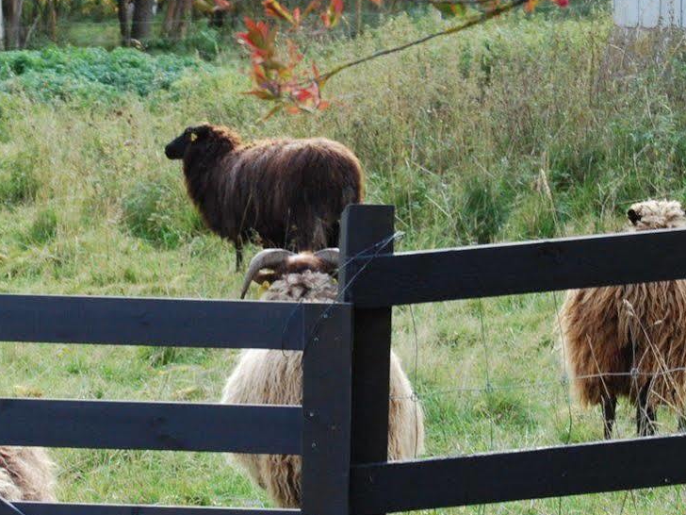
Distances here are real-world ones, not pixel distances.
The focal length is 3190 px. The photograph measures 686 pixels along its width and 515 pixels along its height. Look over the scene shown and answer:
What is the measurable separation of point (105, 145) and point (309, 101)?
2415cm

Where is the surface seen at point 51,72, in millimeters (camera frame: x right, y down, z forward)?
(-4454, -2829, 48690)

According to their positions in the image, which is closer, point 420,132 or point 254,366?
point 254,366

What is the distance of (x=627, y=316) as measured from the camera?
602 inches

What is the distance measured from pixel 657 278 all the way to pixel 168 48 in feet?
203

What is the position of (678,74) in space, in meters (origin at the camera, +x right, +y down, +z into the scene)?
(3.01, -1.63, 28.66)

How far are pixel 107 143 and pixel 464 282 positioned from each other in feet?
71.5

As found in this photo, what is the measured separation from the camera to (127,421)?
9485 mm

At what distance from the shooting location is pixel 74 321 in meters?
9.56

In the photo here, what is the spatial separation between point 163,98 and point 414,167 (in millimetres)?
10490

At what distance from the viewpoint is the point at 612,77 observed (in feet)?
95.3

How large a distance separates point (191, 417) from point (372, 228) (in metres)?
0.78

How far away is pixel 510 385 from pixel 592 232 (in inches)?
270

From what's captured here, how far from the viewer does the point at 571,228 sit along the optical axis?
2455 cm

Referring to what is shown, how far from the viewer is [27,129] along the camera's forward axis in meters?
32.8

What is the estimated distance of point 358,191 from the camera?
25.3m

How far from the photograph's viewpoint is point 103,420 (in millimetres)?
9475

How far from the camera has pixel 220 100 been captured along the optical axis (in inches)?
1337

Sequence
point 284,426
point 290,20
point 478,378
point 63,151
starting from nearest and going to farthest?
point 290,20 < point 284,426 < point 478,378 < point 63,151

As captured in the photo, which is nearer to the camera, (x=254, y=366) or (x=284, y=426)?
(x=284, y=426)

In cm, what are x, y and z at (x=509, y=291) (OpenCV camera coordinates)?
(49, 10, 946)

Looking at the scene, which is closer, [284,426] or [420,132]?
[284,426]

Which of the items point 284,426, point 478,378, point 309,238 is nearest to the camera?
point 284,426
